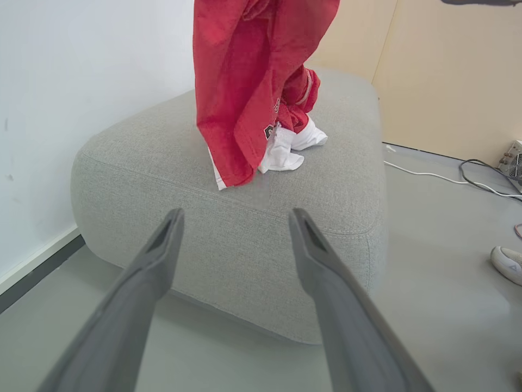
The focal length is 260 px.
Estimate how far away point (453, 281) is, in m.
0.687
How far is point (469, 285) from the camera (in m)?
0.684
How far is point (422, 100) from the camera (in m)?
1.177
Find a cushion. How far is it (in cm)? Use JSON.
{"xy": [267, 261], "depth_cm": 36.6}
